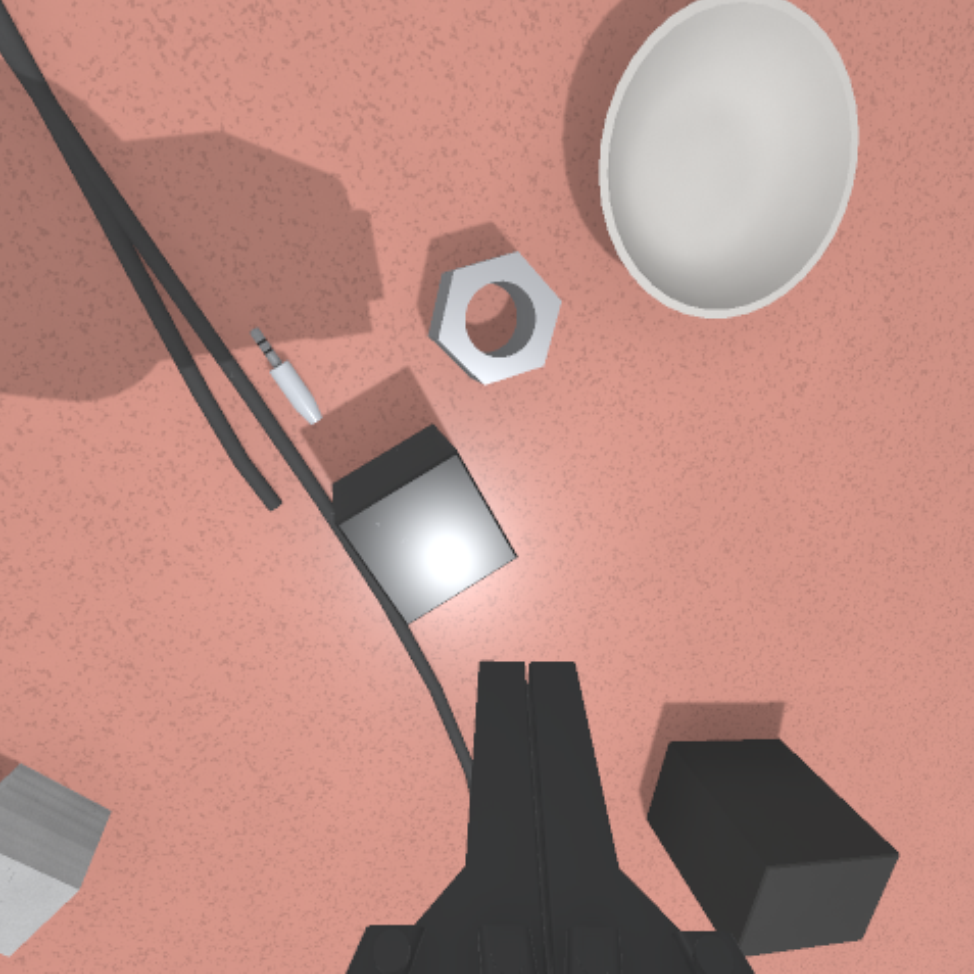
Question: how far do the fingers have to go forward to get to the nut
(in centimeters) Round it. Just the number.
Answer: 13

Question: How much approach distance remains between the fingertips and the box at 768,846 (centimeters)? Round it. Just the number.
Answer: 3

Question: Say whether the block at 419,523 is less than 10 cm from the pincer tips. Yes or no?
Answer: Yes.

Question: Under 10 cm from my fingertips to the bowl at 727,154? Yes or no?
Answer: No.

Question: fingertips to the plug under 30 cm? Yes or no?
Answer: Yes.

